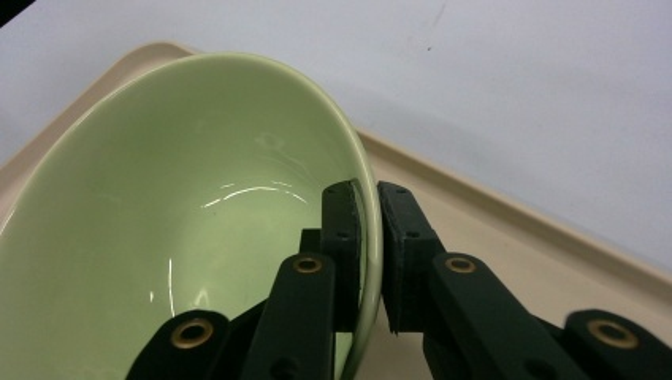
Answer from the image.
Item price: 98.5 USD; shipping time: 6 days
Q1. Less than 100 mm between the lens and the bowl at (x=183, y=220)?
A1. No.

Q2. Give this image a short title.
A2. Gripper grasping a green bowl

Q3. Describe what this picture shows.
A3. A black robotic gripper is holding the rim of a shiny light green bowl that rests on a beige tray on a white surface.

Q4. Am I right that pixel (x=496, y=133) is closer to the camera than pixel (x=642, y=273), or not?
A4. No.

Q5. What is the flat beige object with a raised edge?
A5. It is a tray.

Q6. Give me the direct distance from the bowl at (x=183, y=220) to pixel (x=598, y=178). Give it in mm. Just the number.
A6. 176

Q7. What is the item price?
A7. The item price is 98.5 USD.

